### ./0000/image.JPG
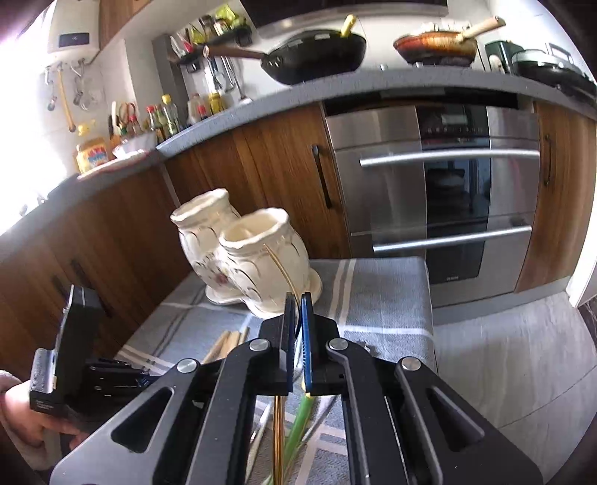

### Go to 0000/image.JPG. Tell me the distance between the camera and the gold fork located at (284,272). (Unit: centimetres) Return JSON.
{"estimate_cm": 23.2}

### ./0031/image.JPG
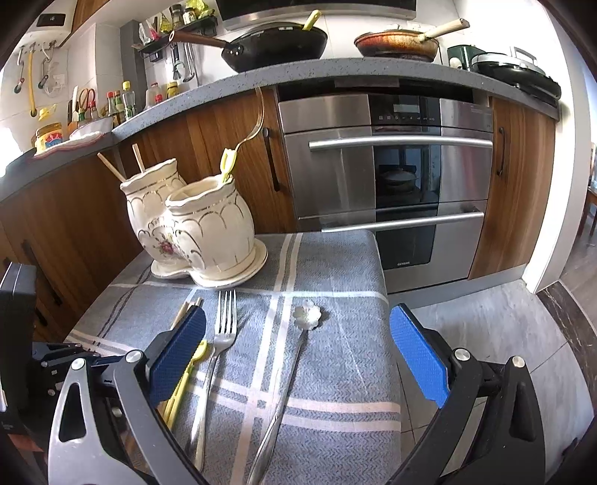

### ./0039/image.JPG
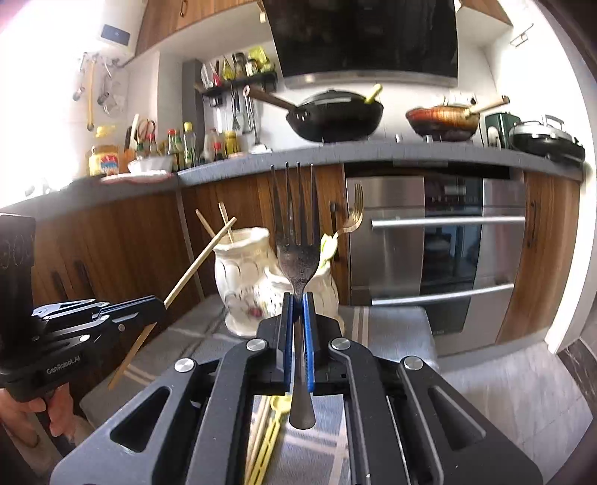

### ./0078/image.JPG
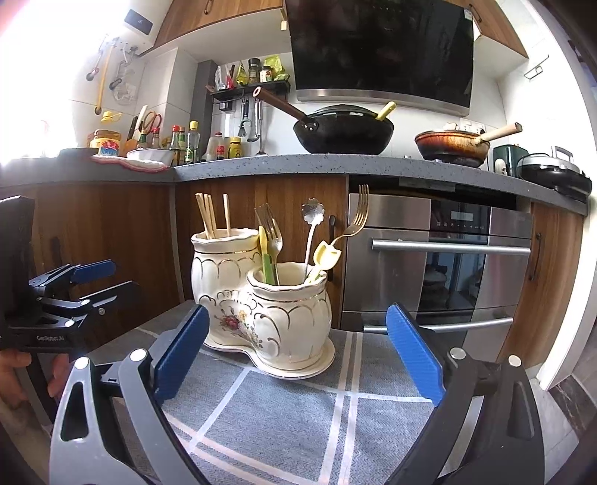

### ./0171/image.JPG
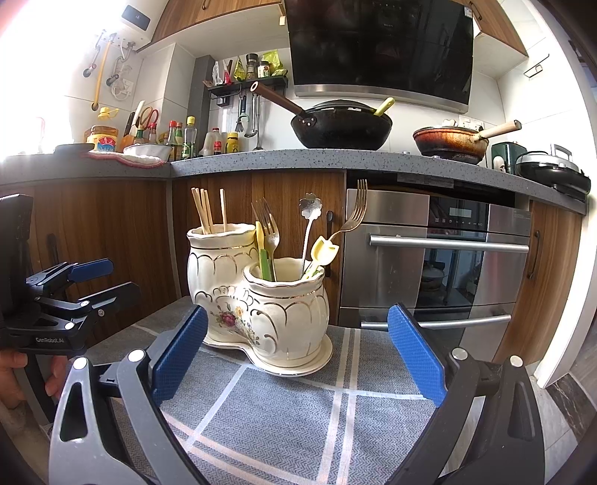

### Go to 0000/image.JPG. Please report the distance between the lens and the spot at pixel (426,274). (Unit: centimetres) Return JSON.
{"estimate_cm": 27.4}

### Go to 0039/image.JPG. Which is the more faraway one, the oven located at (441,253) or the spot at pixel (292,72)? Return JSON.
{"estimate": "spot at pixel (292,72)"}

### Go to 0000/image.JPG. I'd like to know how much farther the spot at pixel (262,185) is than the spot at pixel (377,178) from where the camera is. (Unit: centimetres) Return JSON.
{"estimate_cm": 7.2}

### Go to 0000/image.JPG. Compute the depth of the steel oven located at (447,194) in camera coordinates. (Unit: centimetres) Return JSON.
{"estimate_cm": 45.3}

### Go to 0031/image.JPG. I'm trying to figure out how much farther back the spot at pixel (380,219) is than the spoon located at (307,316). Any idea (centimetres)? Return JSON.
{"estimate_cm": 37.5}

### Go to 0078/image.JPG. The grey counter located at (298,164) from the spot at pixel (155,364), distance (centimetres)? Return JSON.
{"estimate_cm": 47.2}

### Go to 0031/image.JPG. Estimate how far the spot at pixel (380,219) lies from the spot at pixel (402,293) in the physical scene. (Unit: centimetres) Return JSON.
{"estimate_cm": 30.7}

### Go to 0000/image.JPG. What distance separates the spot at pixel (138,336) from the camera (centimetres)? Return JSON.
{"estimate_cm": 30.2}

